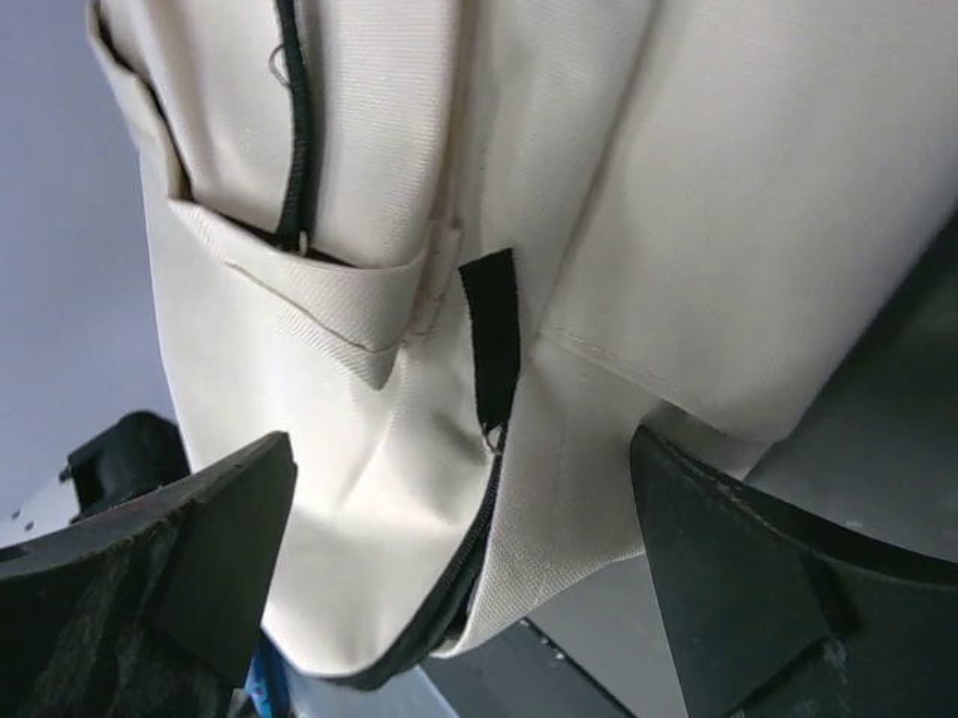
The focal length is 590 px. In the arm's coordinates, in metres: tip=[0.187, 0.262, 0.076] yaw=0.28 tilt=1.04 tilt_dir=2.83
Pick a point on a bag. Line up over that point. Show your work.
Bag: at (470, 240)
Where the gripper would land: (482, 437)
Offset right in the image ≈ -0.001 m
Offset up in the image ≈ 0.050 m
Image right, in the arm's axes = (cos(yaw), sin(yaw)) = (cos(0.28), sin(0.28)) = (0.961, 0.276)
Image up, in the arm's axes = (-sin(yaw), cos(yaw)) = (-0.276, 0.961)
Move = offset right · image right + offset up · image up = -0.001 · (0.961, 0.276) + 0.050 · (-0.276, 0.961) = (-0.015, 0.048) m
New position = tip + move = (0.187, 0.262) + (-0.015, 0.048) = (0.172, 0.310) m
Length of the move = √((-0.015)² + 0.048²) = 0.050 m
Lined up already (within 0.02 m)? 0.050 ≥ 0.02, so no
